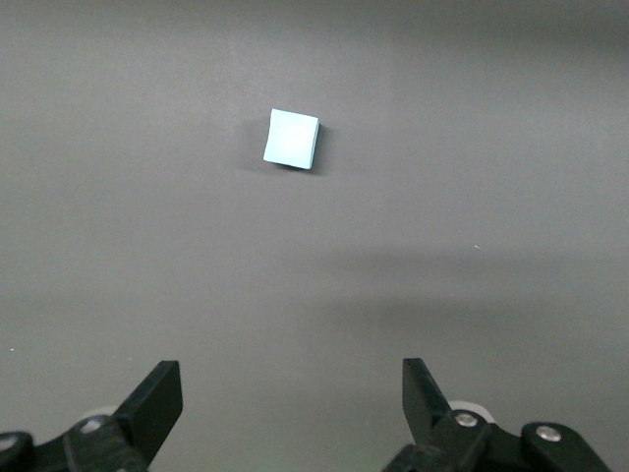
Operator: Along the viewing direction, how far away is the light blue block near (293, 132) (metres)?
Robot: Its depth is about 0.461 metres.
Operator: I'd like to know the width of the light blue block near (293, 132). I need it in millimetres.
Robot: Just about 58 millimetres.
